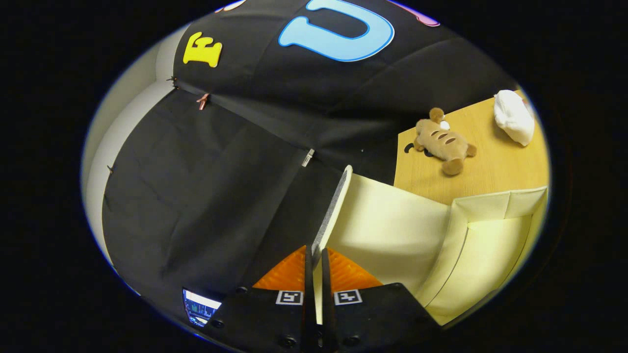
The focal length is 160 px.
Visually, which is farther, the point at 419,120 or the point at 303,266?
the point at 419,120

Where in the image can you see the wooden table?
(490, 166)

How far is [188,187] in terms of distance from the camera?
0.580 m

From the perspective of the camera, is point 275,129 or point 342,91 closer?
point 342,91

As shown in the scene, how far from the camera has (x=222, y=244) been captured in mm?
582

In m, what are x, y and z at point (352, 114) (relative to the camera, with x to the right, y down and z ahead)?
(0.144, -0.337, 0.628)

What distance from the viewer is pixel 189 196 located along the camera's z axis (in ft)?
1.880

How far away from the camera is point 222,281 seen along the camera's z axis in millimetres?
524

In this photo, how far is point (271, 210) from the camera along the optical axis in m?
0.706

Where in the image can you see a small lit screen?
(198, 307)

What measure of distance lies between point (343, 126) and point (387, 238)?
67.1 cm

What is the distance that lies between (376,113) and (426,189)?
1.304 feet

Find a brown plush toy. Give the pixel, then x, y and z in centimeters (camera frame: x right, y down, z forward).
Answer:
(441, 141), at (33.1, -12.8, 32.6)

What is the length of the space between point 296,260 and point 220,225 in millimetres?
665

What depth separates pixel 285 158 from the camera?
0.786 m

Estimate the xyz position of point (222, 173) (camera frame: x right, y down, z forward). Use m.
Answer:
(-0.450, -0.052, 0.657)

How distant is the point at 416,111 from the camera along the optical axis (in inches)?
18.53

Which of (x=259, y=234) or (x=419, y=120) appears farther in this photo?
(x=259, y=234)

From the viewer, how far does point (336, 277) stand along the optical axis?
89 mm

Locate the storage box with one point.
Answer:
(490, 245)

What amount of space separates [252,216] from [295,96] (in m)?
0.640
